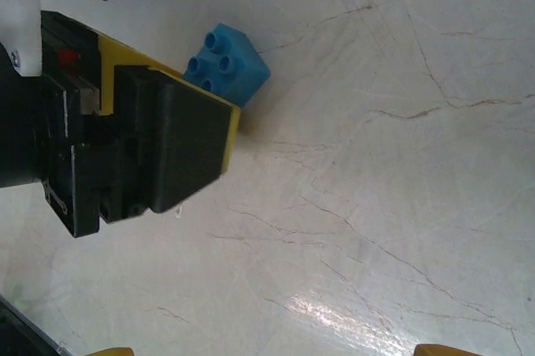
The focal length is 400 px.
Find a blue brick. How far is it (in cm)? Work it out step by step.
Pixel: (226, 68)
Edges: (201, 50), (264, 81)
Size in the image = sqrt((264 - 201)**2 + (81 - 50)**2) = 70 px
Physical size ~ 3.8 cm
Depth = focal length * physical size / size in the image = 400 * 3.8 / 70 = 21.7 cm
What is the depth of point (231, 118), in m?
0.18
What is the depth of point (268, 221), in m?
0.21
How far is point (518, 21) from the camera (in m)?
0.14
